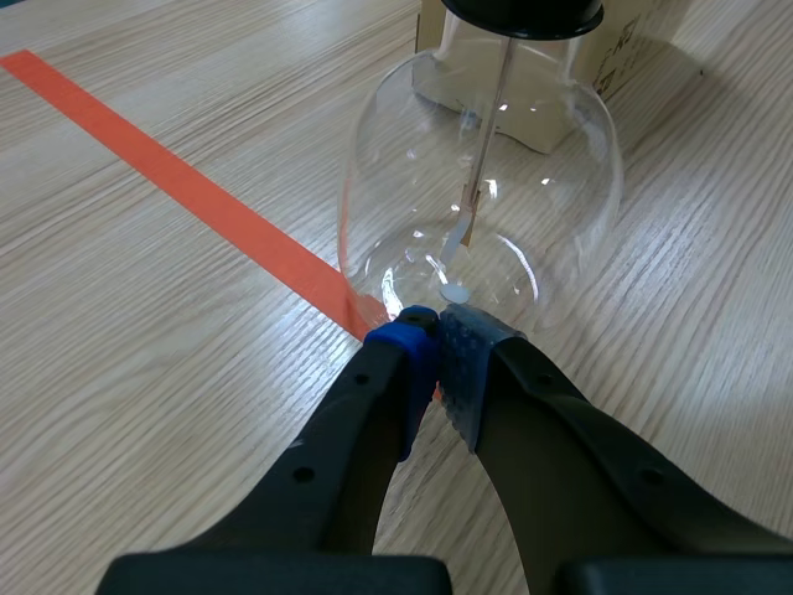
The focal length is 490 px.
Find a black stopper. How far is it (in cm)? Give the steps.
Location: (524, 19)
Edge pixels: (464, 19), (601, 19)
Size in pixels = 601 - 464 = 137 px
Real size ≈ 3.2 cm
Distance = focal length * real size / size in pixels = 490 * 3.2 / 137 = 11.4 cm
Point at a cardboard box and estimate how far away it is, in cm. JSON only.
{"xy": [635, 30], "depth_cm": 25.3}
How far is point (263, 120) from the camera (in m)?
0.268
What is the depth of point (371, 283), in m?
0.170
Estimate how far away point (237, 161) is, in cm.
24.7
